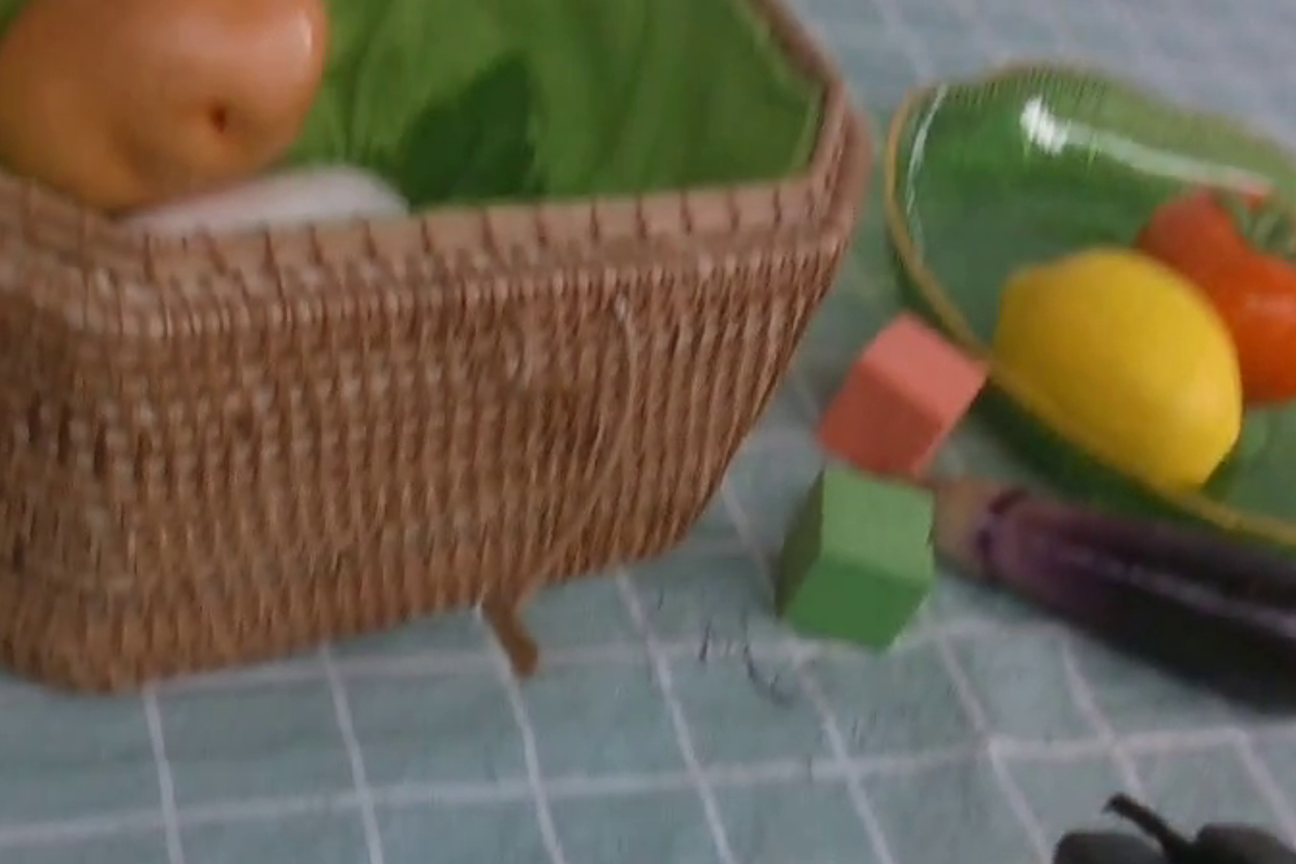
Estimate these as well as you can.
> If your eyes travel down the frame, which of the eggplant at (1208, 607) or the yellow lemon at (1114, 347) is the final one they meet?
the eggplant
> If you kept only the pixel columns with index below width / 2, would the eggplant still be visible?
no
> Is the pixel column number of the eggplant higher than that of the image's centre column?
yes
